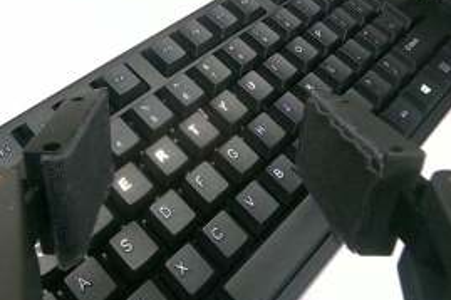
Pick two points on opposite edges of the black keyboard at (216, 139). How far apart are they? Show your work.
Real size ≈ 13.1 cm
Edges: (155, 36), (304, 286)
Size in pixels = √((304 - 155)² + (286 - 36)²) = 291 px
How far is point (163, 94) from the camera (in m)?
0.164
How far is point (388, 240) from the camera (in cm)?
8.0
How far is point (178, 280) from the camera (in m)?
0.126
